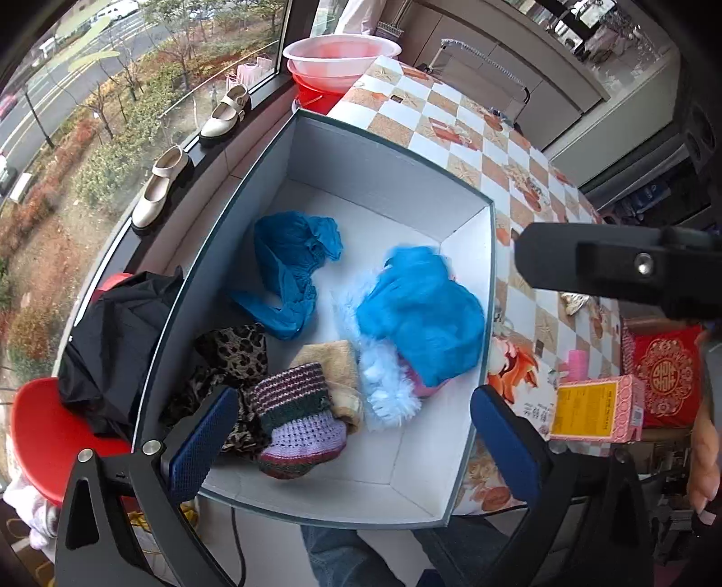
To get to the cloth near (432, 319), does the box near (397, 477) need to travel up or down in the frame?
Up
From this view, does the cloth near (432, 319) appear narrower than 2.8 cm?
Nope
